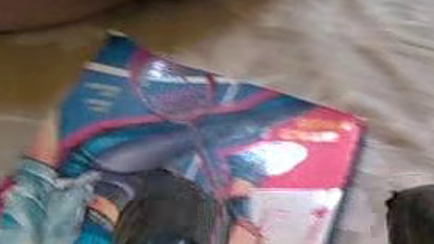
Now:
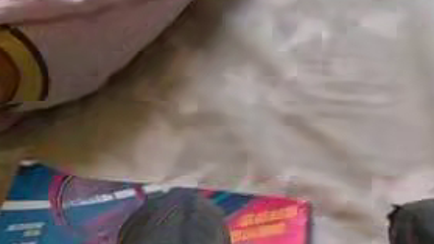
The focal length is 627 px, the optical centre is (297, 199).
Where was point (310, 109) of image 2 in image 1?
[384, 45]
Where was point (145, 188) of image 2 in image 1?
[217, 79]
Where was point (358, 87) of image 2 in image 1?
out of view
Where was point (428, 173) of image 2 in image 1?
out of view
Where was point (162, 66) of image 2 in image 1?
out of view
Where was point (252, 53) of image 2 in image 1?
out of view
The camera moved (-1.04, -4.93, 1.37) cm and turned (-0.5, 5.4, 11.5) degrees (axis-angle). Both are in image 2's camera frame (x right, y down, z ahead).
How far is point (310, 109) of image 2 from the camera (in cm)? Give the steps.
In image 1: (384, 45)
Lens distortion: small
Without the rotation = (384, 45) rotated by (0.5, -5.4, -11.5) degrees = (292, 32)
Disparity in y = 32 - 109 = -77 px
Pixels from centre = 32 - 199 = -167 px
Depth = (focal length * move down - pixels from centre * move ahead) / disparity = (627 * (-4.93) - (-167) * 1.37) / (-77) = (-3091.11 - (-228.79)) / (-77) = -2862.32 / (-77) = 37.2 cm
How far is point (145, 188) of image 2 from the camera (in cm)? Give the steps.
In image 1: (217, 79)
Lens distortion: small
Without the rotation = (217, 79) rotated by (0.5, -5.4, -11.5) degrees = (133, 96)
Disparity in y = 96 - 188 = -92 px
Pixels from centre = 96 - 199 = -103 px
Depth = (focal length * move down - pixels from centre * move ahead) / disparity = (627 * (-4.93) - (-103) * 1.37) / (-92) = (-3091.11 - (-141.11)) / (-92) = -2950 / (-92) = 32.1 cm
